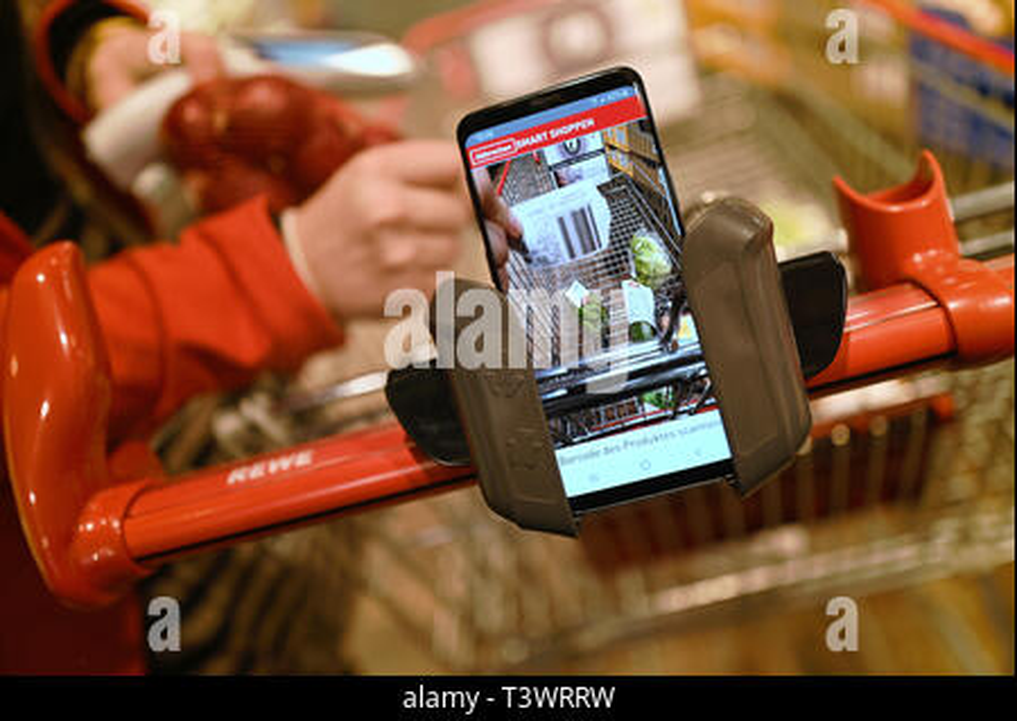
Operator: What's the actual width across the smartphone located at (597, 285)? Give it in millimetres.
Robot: 61
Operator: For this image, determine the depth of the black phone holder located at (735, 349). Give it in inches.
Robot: 13.9
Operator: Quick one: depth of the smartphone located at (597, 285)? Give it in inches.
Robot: 14.7
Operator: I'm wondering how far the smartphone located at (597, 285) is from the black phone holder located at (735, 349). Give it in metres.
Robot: 0.055
